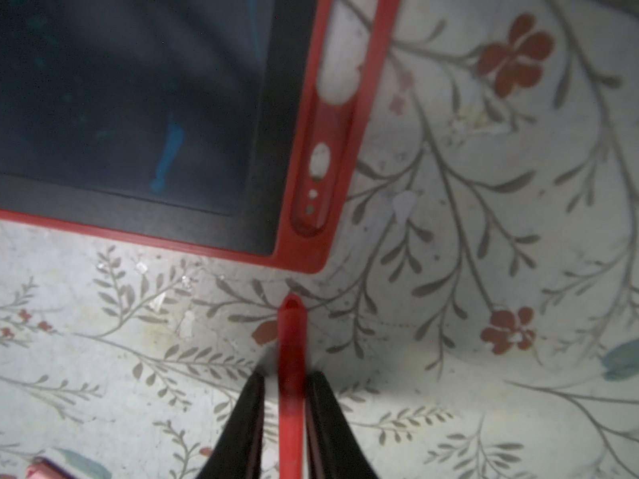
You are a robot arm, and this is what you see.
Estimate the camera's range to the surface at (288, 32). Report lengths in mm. 57 mm
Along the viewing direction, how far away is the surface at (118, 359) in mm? 84 mm
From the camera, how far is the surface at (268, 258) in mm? 73 mm
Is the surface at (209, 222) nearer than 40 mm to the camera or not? No
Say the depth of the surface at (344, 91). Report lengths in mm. 65 mm
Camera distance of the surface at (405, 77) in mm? 65 mm
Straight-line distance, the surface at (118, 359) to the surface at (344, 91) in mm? 104 mm
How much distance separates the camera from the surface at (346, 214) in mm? 76 mm
